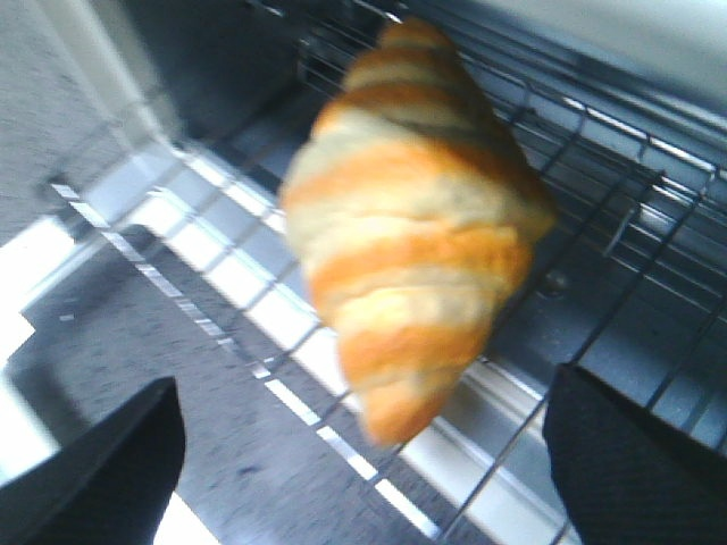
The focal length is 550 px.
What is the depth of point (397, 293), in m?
0.16
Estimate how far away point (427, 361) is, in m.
0.16
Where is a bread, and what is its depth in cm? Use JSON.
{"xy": [415, 203], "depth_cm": 15.9}
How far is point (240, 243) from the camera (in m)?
0.25
